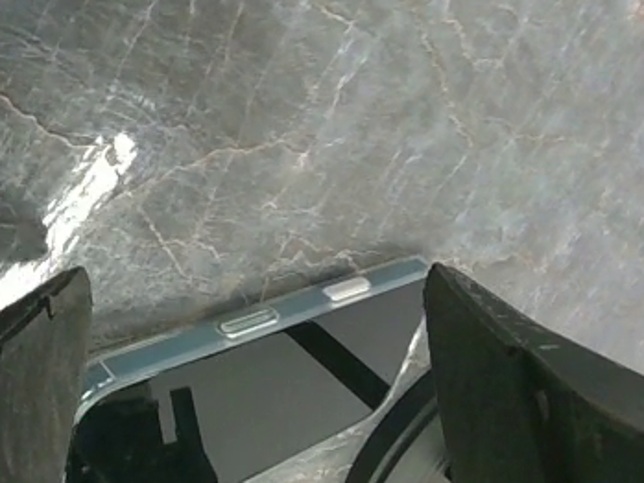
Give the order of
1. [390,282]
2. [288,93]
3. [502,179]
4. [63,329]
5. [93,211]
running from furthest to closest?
1. [502,179]
2. [390,282]
3. [288,93]
4. [93,211]
5. [63,329]

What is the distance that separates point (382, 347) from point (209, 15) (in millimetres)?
151

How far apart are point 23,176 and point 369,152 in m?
0.105

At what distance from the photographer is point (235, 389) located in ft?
0.691

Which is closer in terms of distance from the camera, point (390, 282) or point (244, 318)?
point (244, 318)

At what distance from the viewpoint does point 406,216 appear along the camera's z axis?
0.246 metres

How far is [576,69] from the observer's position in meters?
0.275

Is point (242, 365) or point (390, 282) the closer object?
point (242, 365)

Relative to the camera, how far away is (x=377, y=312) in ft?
0.798

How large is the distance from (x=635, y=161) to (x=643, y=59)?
3.02 inches

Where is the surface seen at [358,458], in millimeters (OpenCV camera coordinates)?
(16, 97, 333)

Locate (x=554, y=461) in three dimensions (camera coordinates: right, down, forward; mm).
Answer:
(26, 25, 86)

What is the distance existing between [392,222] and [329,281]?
1.16 inches

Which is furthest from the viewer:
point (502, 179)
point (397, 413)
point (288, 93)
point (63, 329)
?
point (397, 413)

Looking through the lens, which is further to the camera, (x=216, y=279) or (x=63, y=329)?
(x=216, y=279)

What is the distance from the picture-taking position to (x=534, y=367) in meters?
0.094

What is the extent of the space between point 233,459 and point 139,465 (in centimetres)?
4.4

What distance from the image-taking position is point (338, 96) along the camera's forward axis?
0.612 ft

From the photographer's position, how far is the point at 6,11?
11.5cm

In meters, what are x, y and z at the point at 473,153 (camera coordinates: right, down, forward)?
(0.052, -0.031, 0.254)

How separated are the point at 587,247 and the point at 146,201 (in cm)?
30.3

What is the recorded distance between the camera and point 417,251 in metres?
0.266

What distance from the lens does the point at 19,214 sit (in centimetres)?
13.9
